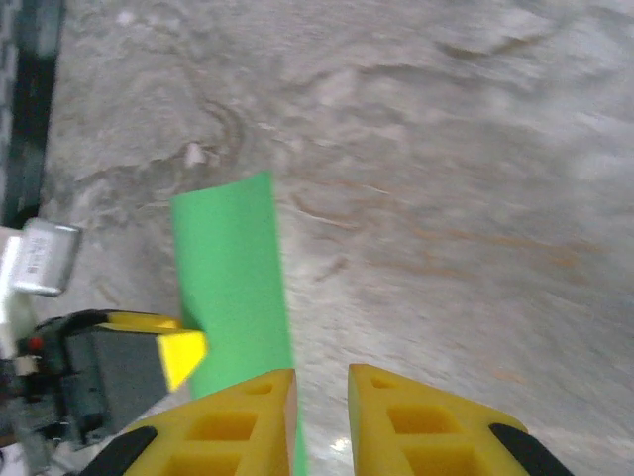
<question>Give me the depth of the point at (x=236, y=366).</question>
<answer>248 millimeters</answer>
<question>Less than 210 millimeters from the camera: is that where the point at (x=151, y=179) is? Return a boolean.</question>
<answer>false</answer>
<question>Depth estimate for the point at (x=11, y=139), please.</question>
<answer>484 millimeters</answer>
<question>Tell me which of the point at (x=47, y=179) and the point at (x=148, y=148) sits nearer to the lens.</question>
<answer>the point at (x=148, y=148)</answer>
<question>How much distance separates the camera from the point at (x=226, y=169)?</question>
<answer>257 millimeters</answer>
